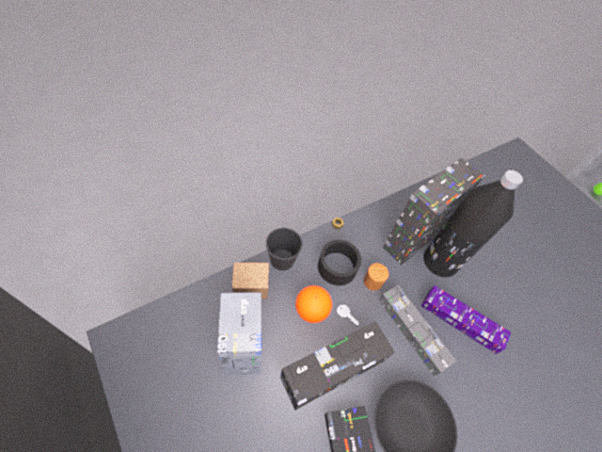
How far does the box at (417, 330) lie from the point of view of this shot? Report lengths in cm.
76.8 cm.
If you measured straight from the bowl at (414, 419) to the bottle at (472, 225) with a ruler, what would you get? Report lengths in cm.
38.3 cm.
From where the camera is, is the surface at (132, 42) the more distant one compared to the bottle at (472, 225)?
Yes.
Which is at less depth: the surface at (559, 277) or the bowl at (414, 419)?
The bowl at (414, 419).
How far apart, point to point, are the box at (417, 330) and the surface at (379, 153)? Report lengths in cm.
133.9 cm.
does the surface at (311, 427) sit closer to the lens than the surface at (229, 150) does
Yes.
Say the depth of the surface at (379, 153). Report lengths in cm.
195.7 cm.
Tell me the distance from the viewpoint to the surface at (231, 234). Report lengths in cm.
160.7 cm.
